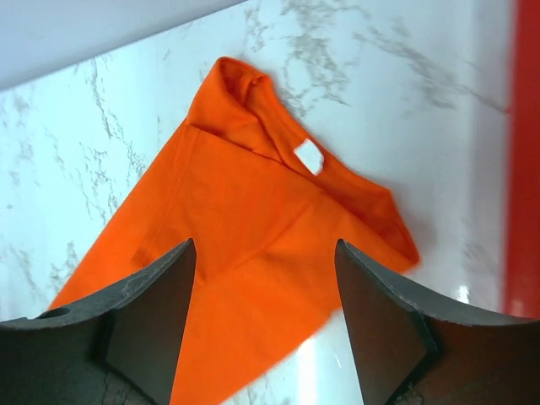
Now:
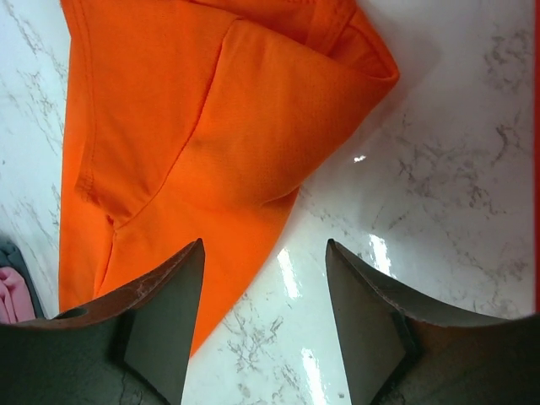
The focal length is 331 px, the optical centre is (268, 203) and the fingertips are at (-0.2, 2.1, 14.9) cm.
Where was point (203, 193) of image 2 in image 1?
[265, 290]
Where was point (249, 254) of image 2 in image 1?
[283, 341]
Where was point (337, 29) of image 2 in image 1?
[386, 222]
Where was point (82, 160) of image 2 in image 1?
[144, 237]
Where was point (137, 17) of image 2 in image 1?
[240, 158]
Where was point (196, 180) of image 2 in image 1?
[258, 282]
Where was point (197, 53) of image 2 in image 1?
[286, 201]
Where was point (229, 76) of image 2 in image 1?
[310, 225]
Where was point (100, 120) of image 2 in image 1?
[175, 213]
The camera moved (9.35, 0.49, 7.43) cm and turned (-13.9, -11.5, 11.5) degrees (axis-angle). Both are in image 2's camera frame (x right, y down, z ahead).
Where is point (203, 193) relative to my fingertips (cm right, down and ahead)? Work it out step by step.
In image 1: (265, 290)
Lens distortion: small
With the camera's turn undone = (265, 290) rotated by (13.9, 11.5, -11.5) degrees = (340, 201)
Parallax in x = 340 - 203 = 137 px
Pixels from centre = 340 - 268 = 72 px
Depth = (focal length · move right - pixels from centre · move ahead) / parallax = (331 · 9.35 - 72 · 7.43) / 137 = (3094.85 - 534.96) / 137 = 2559.89 / 137 = 18.7 cm
Right of the camera = (x - centre x) · depth / focal length = (203 - 268) · 18.7 / 331 = -3.7 cm
Down from the camera = (y - centre y) · depth / focal length = (193 - 203) · 18.7 / 331 = -0.6 cm
Offset = (right, down, depth) - fingertips = (-3.7, -0.6, 18.7) - (-0.2, 2.1, 14.9) = (-3.5, -2.7, 3.8) cm
Would closing now pinch that exact spot? no
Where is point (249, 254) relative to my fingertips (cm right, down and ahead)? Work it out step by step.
In image 1: (283, 341)
Lens distortion: small
With the camera's turn undone = (283, 341) rotated by (13.9, 11.5, -11.5) degrees = (367, 245)
Parallax in x = 367 - 249 = 118 px
Pixels from centre = 367 - 268 = 99 px
Depth = (focal length · move right - pixels from centre · move ahead) / parallax = (331 · 9.35 - 99 · 7.43) / 118 = (3094.85 - 735.57) / 118 = 2359.28 / 118 = 20.0 cm
Right of the camera = (x - centre x) · depth / focal length = (249 - 268) · 20.0 / 331 = -1.1 cm
Down from the camera = (y - centre y) · depth / focal length = (254 - 203) · 20.0 / 331 = 3.1 cm
Offset = (right, down, depth) - fingertips = (-1.1, 3.1, 20.0) - (-0.2, 2.1, 14.9) = (-0.9, 1.0, 5.1) cm
Would closing now pinch that exact spot? no
